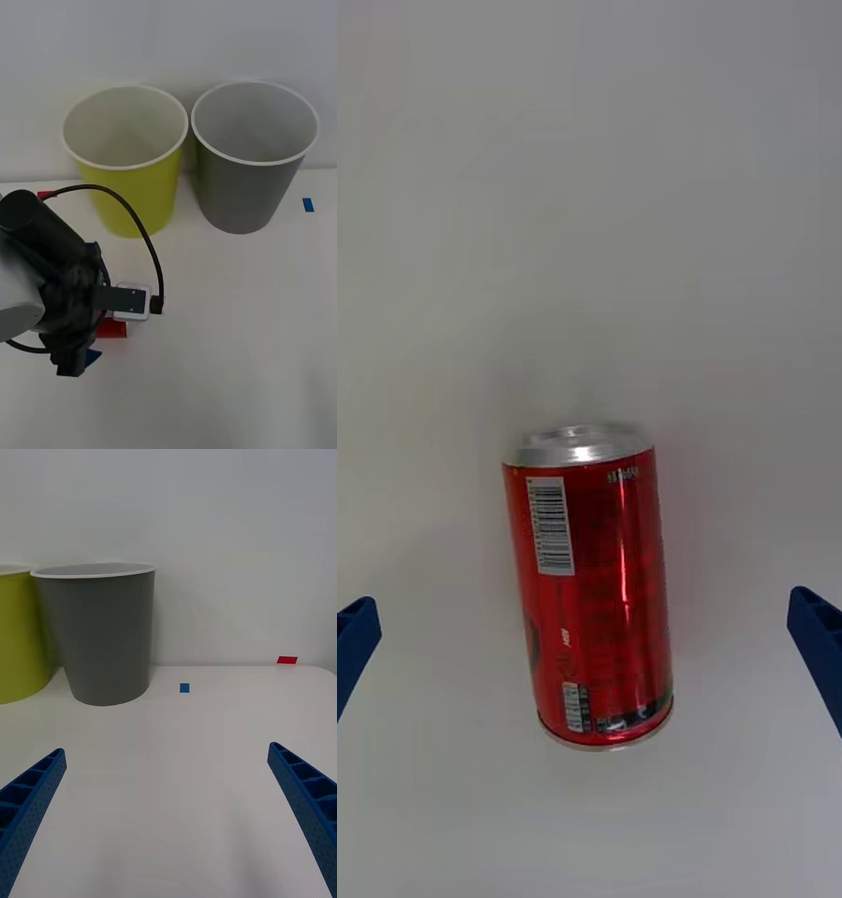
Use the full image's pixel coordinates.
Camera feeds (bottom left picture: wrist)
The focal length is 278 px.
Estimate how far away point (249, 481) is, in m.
0.461
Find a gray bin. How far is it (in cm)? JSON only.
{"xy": [102, 639], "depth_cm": 44.5}
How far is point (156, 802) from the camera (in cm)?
32.1
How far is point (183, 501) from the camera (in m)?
0.491
